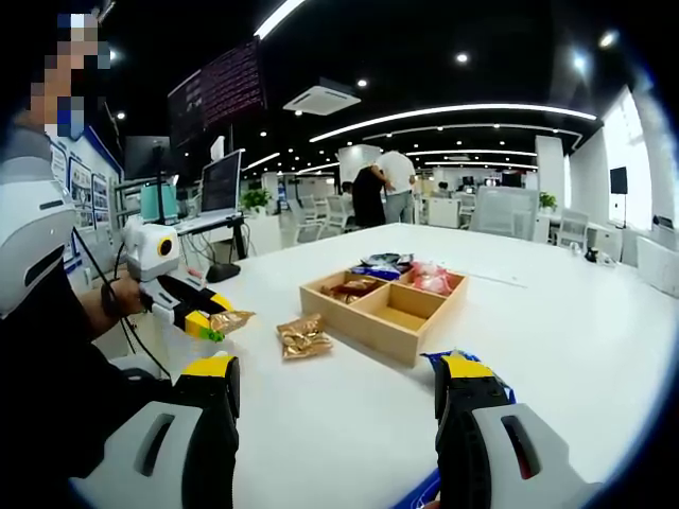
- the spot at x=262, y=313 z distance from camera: 0.4 m
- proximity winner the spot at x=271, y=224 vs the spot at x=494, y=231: The spot at x=494, y=231
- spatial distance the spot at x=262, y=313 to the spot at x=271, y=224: 1.9 m
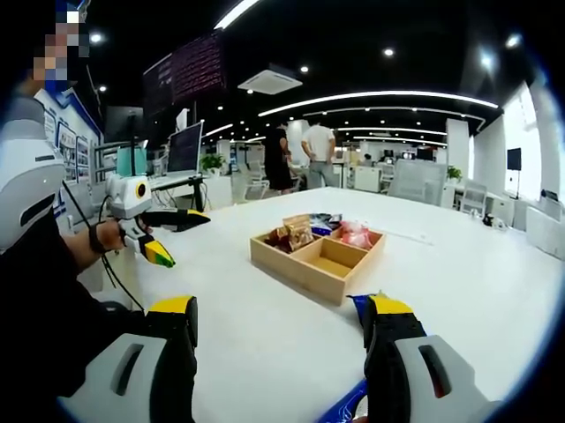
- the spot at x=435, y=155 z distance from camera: 4.1 m
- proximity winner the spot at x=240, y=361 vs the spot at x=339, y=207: The spot at x=240, y=361
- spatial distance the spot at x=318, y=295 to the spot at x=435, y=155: 6.5 m
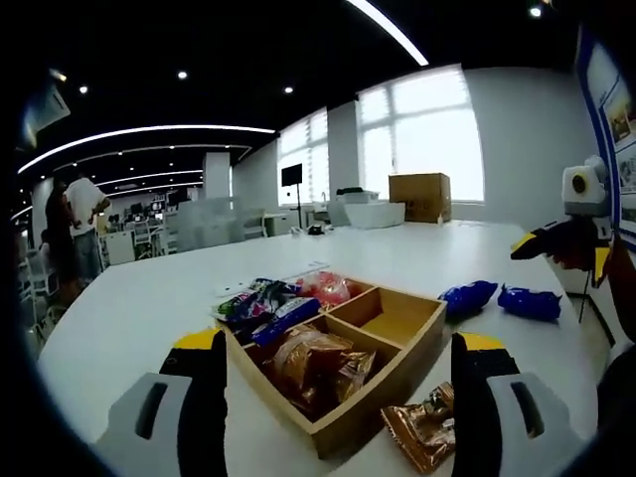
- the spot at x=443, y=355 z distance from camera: 0.2 m
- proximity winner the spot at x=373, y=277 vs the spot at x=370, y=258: The spot at x=373, y=277
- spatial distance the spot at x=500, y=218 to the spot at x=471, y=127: 1.1 m
